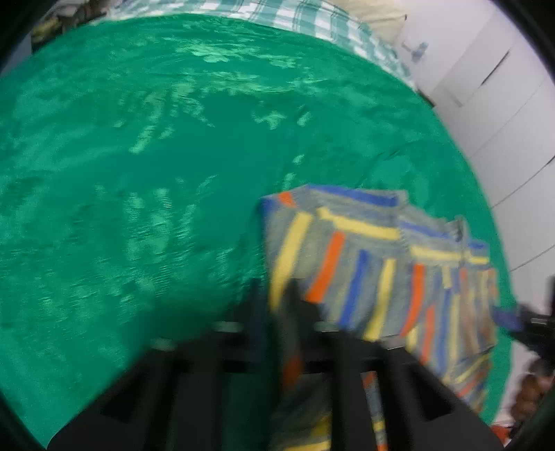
- Q: distance between the surface at (367, 293) and the surface at (252, 209)? [centimeters] Leave out the unit.
= 9.9
- Next: the surface at (445, 256) or the surface at (367, 293), which is closer to the camera?
= surface at (367, 293)
- Which one is farther, camera-wise: the surface at (284, 245) or the surface at (276, 139)?
= surface at (276, 139)
- Find the distance between the surface at (239, 137) and the camera. [centimeters] Leave out the unit.
= 16.4
- How far does the camera sit from the surface at (252, 209)? [centimeters] Leave out the unit.
= 14.1
